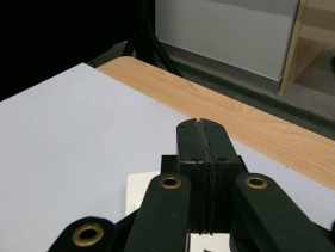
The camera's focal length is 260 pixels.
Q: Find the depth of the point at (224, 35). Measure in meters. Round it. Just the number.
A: 1.46
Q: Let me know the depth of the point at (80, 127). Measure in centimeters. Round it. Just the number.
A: 36
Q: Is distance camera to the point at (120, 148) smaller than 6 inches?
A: Nope.
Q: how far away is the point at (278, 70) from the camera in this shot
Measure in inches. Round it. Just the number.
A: 53
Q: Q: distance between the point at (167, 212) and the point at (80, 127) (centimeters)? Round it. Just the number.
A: 32
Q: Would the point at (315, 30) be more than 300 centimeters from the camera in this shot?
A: Nope.
